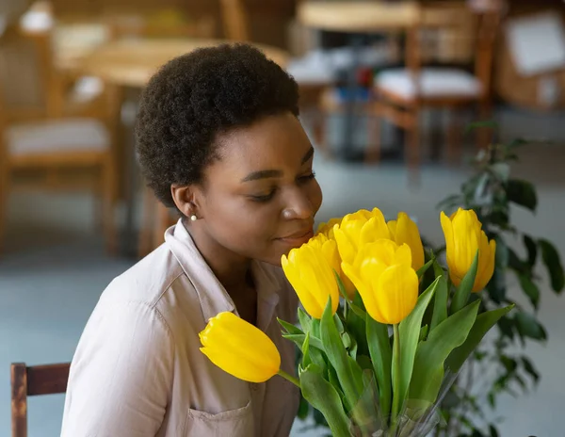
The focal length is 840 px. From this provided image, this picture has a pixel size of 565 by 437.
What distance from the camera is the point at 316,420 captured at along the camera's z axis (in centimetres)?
144

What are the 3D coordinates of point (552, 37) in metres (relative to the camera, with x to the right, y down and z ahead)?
(1.91, -1.28, 5.96)

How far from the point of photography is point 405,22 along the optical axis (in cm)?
448

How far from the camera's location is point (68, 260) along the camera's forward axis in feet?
12.0

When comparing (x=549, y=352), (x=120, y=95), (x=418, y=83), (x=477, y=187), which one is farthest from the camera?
(x=418, y=83)

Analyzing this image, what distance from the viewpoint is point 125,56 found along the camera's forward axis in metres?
3.65

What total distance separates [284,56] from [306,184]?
2.99 metres

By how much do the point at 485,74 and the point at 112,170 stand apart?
218cm

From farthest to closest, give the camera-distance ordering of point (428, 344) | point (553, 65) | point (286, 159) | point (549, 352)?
point (553, 65) → point (549, 352) → point (286, 159) → point (428, 344)

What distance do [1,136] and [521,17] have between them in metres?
4.25

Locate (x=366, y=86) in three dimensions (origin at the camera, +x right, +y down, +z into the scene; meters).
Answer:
(0.55, -0.86, 5.51)

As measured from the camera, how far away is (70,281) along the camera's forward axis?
11.2ft

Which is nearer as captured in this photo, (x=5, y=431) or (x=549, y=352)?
(x=5, y=431)

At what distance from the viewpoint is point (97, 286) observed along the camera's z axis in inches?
132

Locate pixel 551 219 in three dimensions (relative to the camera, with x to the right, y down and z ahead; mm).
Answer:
(1321, 7, 4145)

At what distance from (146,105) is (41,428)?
1570 millimetres

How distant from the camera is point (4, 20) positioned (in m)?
3.76

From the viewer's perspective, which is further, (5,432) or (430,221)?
(430,221)

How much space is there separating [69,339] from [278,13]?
298 cm

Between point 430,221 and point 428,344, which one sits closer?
point 428,344

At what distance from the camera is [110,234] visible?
375 cm

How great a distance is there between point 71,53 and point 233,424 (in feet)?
15.1

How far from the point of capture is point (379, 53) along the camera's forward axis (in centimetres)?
598
